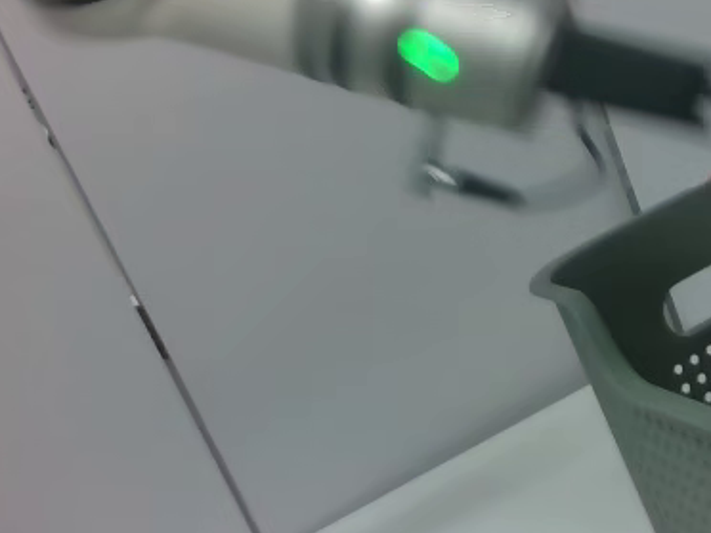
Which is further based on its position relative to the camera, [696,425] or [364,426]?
[364,426]

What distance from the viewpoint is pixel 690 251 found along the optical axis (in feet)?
1.78

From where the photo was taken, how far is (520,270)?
3.010 feet

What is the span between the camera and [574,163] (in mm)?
921

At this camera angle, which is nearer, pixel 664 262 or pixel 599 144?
pixel 664 262

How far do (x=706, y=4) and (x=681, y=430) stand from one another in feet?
1.41

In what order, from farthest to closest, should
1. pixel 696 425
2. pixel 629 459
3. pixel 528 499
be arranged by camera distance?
pixel 528 499
pixel 629 459
pixel 696 425

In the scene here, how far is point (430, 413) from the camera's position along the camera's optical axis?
2.975 feet

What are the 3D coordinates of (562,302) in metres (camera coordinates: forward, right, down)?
(0.458, 0.083, 0.014)

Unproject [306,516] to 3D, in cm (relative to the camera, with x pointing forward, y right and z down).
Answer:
(88.5, -3.8, 19.2)

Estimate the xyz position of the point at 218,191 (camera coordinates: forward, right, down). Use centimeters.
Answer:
(85.5, -9.8, -5.3)

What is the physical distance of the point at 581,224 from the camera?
0.93m

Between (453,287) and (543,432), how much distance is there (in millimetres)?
135

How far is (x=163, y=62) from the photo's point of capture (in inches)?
33.10

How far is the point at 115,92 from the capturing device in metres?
0.83

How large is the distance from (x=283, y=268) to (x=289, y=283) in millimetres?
12

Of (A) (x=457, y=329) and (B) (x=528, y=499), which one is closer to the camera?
(B) (x=528, y=499)

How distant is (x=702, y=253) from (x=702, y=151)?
29.9cm

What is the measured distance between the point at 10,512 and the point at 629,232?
511mm

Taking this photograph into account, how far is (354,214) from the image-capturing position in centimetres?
88.0

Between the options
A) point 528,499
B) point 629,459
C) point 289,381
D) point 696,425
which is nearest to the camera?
point 696,425

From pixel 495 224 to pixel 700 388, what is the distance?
37.8 centimetres

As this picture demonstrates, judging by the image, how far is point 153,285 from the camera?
33.41 inches
